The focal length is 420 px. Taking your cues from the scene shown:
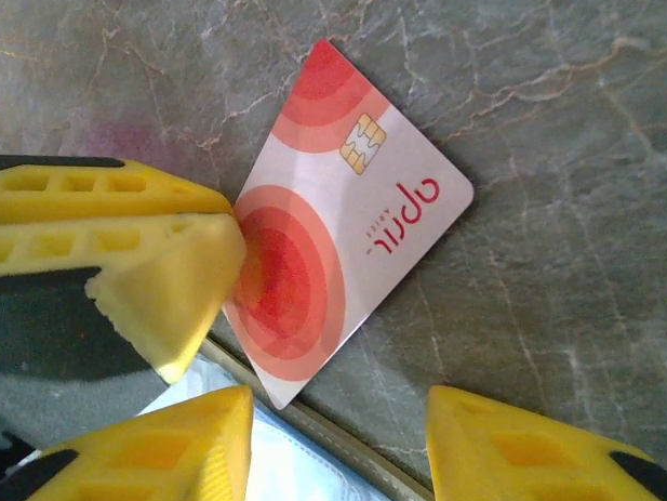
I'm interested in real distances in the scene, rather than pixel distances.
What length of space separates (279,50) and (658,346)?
3.98 inches

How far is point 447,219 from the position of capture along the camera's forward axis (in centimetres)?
8.5

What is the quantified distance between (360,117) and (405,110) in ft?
0.04

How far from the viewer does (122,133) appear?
6.56 inches

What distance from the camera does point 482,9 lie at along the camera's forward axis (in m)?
0.07

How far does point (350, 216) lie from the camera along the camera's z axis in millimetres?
99

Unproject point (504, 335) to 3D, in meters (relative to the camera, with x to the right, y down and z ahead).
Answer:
(0.033, 0.017, 0.081)

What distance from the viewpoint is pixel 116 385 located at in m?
0.09

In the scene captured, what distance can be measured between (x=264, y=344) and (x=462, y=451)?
7.2cm

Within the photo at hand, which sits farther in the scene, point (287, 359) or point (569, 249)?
point (287, 359)

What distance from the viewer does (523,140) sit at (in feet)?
0.24

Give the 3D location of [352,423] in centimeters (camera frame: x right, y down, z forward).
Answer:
(0.5, 4.6, 11.1)

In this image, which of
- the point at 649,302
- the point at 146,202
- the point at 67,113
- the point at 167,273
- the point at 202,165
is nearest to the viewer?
the point at 649,302

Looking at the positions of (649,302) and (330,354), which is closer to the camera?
(649,302)

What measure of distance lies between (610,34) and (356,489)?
10.9 centimetres

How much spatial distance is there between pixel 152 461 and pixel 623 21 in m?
0.10

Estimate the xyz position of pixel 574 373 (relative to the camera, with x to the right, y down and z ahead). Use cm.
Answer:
(4.3, 2.2, 7.4)

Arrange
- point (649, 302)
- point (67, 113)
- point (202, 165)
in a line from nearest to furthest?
point (649, 302), point (202, 165), point (67, 113)

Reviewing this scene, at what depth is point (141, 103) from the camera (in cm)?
15.4

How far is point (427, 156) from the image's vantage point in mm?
85

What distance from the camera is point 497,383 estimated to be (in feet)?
0.27

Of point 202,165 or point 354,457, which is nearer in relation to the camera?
point 354,457

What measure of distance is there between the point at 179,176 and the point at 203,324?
0.209 ft
